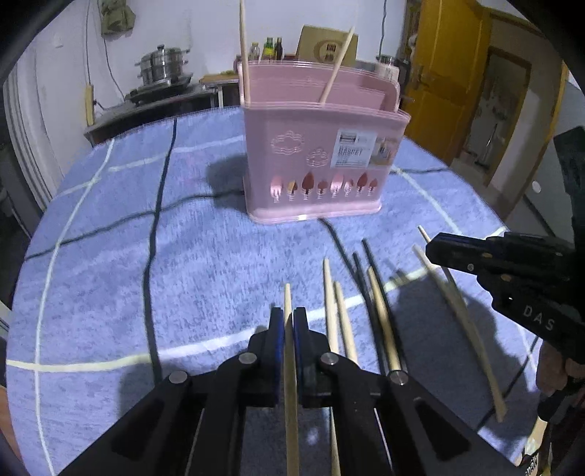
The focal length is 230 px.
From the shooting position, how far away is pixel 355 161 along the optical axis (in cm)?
18.1

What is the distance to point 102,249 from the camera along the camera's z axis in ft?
0.564

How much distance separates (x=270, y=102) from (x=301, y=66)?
2.92 inches

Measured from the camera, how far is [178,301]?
0.150 m

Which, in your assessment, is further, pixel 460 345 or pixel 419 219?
pixel 419 219

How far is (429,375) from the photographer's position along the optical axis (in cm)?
12.5

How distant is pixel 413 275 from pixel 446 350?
75 millimetres

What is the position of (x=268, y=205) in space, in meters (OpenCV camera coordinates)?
(-0.020, -0.046, 0.202)

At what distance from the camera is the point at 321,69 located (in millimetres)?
178

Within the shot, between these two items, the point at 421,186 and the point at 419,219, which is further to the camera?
the point at 421,186

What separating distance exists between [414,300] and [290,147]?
15.9 centimetres

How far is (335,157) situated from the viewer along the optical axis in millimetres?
175

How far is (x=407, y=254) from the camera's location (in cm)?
19.4

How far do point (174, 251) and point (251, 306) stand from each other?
8.5cm

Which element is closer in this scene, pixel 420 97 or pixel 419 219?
pixel 419 219

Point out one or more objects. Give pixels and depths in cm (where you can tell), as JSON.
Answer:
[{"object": "wooden chopstick", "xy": [291, 385]}, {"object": "yellow door", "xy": [446, 73]}, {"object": "pink utensil basket", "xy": [314, 161], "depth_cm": 17.4}, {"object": "steel pot", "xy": [163, 66]}]

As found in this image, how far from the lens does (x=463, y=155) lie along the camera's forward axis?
2364 millimetres

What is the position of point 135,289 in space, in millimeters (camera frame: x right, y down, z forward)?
(-126, 28, 150)
